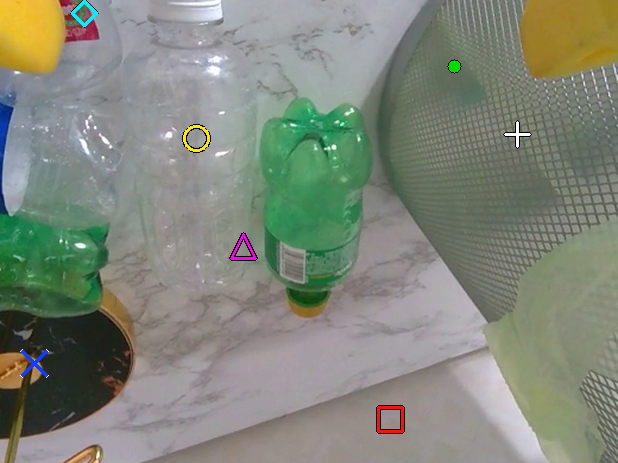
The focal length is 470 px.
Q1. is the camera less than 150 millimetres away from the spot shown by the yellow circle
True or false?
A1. False.

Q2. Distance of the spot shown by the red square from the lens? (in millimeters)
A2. 479 millimetres.

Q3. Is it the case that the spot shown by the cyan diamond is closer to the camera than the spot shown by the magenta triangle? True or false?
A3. True.

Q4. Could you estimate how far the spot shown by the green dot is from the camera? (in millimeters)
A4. 235 millimetres.

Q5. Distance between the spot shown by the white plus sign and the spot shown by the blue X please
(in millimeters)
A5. 316 millimetres.

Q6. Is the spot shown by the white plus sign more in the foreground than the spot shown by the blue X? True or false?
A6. True.

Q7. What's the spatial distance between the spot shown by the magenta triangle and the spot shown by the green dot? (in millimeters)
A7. 151 millimetres.

